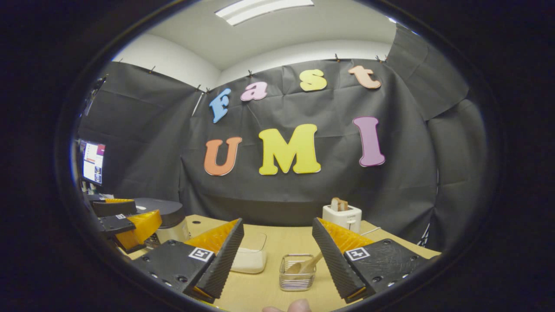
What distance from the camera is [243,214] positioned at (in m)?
0.813

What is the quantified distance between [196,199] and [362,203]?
112.2 cm

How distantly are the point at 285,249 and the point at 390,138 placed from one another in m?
0.837

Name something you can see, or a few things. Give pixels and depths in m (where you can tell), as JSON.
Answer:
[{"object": "rice container", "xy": [249, 256], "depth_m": 0.352}, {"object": "wire chopstick holder", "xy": [297, 278]}, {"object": "cooker", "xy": [167, 217], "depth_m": 0.273}]

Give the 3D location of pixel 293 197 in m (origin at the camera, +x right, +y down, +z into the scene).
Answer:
(0.097, 0.170, 0.730)

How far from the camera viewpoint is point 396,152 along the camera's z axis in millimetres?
585

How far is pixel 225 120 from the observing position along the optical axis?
3.421 ft

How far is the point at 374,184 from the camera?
24.56 inches

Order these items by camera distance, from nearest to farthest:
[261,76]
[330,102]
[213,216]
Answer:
[330,102] → [213,216] → [261,76]

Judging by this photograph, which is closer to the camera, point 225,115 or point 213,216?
point 213,216

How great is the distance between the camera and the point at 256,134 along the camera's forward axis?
89.0 cm

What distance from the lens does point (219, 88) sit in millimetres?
1211

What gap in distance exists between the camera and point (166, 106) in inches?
35.07

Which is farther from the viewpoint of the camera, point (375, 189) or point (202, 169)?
point (202, 169)

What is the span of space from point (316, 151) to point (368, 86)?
2.241 ft

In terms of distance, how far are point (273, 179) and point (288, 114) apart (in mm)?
465

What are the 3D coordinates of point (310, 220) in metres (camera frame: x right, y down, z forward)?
(0.192, 0.317, 0.709)

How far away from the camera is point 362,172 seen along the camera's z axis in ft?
2.110
